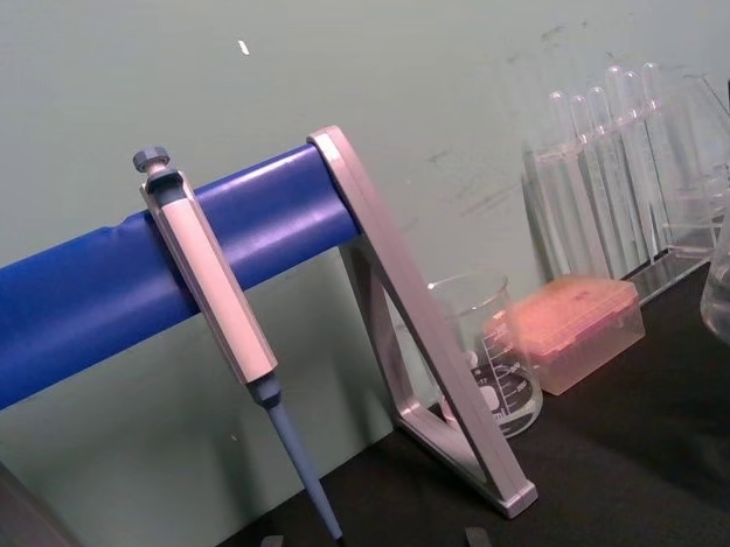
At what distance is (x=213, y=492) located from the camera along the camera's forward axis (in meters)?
0.428

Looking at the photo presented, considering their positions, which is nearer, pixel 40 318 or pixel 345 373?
pixel 40 318

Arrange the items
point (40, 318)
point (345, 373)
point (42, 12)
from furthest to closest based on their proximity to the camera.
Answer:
point (345, 373)
point (42, 12)
point (40, 318)

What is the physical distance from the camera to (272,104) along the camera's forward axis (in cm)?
42.1

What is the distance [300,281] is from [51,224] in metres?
0.208

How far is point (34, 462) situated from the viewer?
36.6cm

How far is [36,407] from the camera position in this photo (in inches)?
14.26

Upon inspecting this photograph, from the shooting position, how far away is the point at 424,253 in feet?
1.636

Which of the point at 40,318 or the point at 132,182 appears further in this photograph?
the point at 132,182

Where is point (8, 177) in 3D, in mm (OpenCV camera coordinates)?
(-269, -72, 342)

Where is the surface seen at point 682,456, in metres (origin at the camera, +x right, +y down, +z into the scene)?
(0.232, 0.134, 0.335)

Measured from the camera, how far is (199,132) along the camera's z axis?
395mm

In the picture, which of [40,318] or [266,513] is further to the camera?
[266,513]

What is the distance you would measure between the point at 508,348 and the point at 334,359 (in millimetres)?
168

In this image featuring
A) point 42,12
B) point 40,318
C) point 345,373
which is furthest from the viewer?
point 345,373

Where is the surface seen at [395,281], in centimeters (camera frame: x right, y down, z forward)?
(2.0, 0.5, 30.7)

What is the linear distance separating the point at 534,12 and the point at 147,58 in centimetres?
41.9

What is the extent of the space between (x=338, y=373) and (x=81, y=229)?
0.263 metres

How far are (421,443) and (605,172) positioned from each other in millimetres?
398

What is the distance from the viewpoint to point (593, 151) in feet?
1.812

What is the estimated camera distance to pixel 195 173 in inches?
15.74

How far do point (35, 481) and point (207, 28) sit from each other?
0.396m

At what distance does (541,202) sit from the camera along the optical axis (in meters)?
0.552
